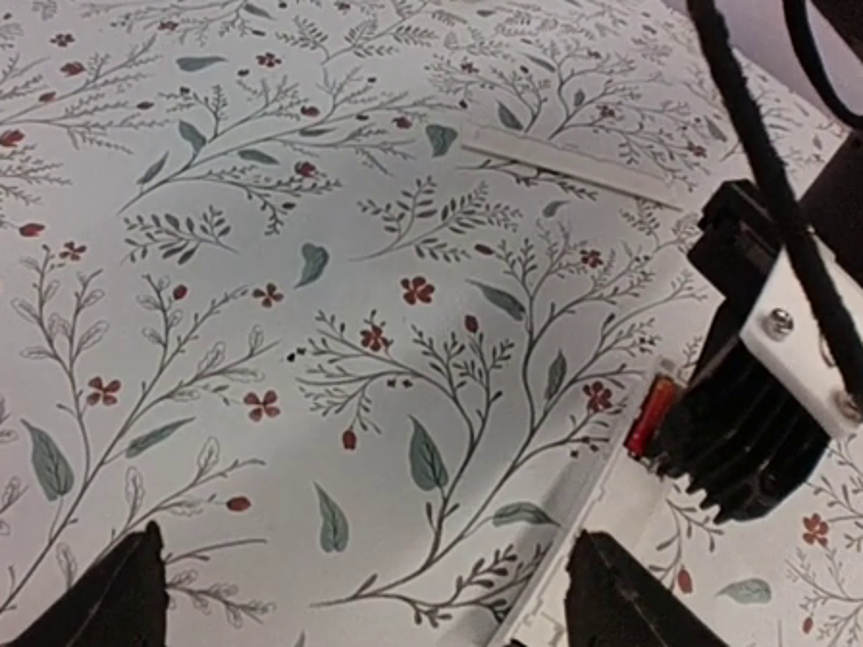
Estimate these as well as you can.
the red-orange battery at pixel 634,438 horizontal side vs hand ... right
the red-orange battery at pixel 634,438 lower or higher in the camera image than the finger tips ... higher
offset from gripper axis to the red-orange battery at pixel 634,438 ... right 10.5 cm and down 8.7 cm
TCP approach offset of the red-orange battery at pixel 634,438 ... 11.8 cm
